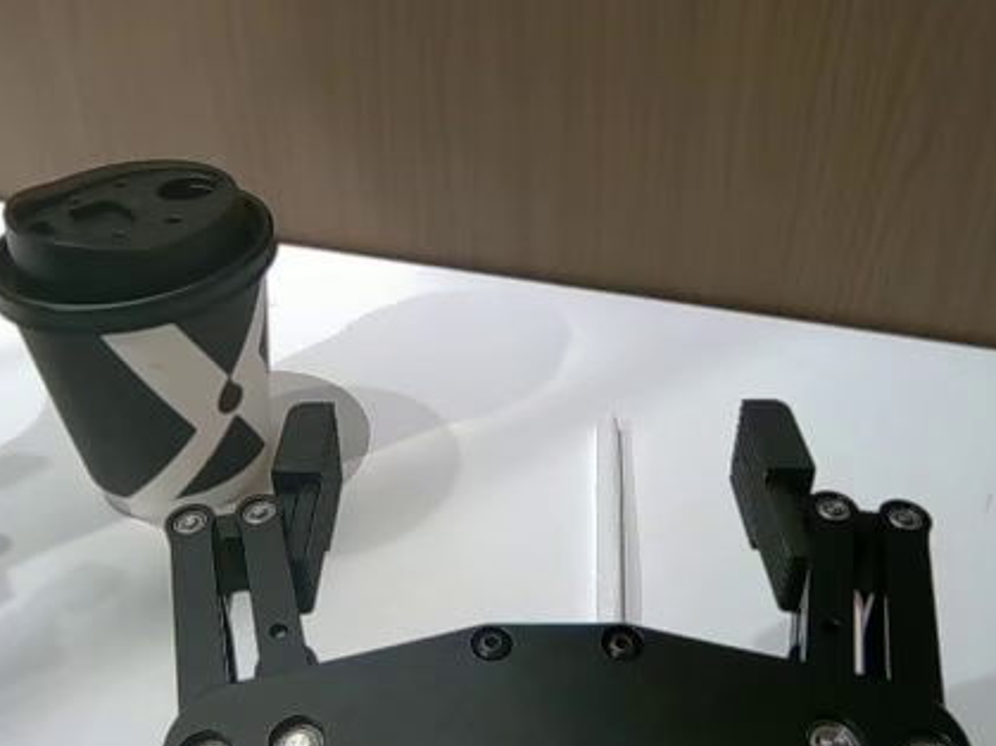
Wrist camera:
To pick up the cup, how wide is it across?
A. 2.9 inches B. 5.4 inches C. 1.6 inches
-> A. 2.9 inches
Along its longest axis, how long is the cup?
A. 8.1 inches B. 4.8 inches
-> B. 4.8 inches
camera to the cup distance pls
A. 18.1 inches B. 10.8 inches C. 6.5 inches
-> B. 10.8 inches
